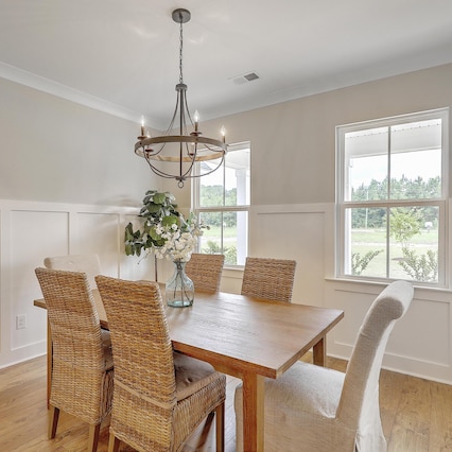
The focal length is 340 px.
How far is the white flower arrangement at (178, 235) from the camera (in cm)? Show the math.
Endpoints: (155, 228), (207, 228)
Real span ≈ 32.5 cm
Apparent span = 207 − 155 = 52 px
Distance from the camera = focal length × real span / apparent span = 340 × 32.5 / 52 = 212.5 cm
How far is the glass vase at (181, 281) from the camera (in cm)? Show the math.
Endpoints: (179, 259), (179, 307)
Real span ≈ 31.4 cm
Apparent span = 307 − 259 = 48 px
Distance from the camera = focal length × real span / apparent span = 340 × 31.4 / 48 = 222.4 cm
